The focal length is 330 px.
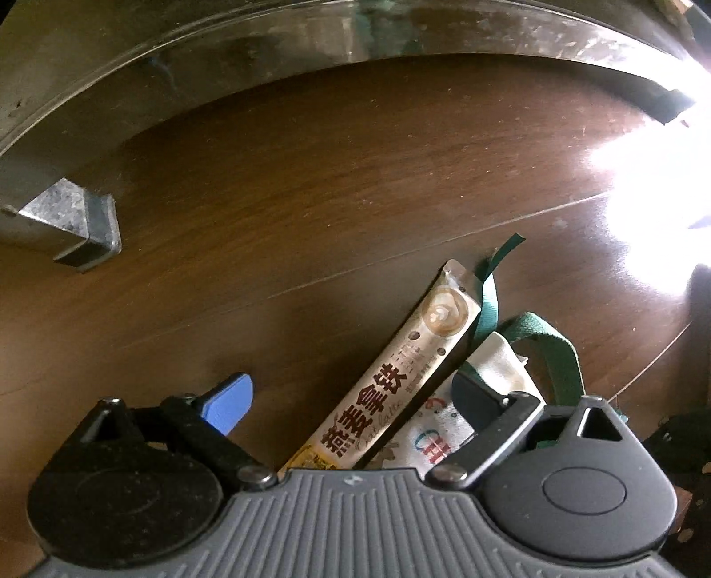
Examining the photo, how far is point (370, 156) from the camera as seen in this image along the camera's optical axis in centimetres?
17.1

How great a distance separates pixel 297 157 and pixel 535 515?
17.9cm

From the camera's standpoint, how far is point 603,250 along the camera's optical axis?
0.599 feet

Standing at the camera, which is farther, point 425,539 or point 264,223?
point 264,223

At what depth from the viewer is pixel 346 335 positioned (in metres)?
0.167

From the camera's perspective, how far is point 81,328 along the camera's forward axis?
0.151 meters

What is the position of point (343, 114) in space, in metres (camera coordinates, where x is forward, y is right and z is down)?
(0.172, -0.005, -0.103)

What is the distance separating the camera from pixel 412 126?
174 millimetres

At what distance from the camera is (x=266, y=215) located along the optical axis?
16.4 centimetres

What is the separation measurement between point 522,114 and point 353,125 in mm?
120

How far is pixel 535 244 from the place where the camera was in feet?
0.578

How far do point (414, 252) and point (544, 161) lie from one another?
117 mm

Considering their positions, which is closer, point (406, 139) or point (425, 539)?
point (425, 539)

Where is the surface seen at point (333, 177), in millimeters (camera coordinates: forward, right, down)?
(168, -10, -62)

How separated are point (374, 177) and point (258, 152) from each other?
6.5 cm

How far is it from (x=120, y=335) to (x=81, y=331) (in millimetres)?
33

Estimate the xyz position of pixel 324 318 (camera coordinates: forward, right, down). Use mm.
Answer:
(166, -14, 12)

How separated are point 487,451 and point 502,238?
0.459 ft

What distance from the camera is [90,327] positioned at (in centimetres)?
15.1

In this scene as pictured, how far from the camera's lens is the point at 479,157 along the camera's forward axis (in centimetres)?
17.6

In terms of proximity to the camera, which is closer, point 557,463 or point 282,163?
point 557,463
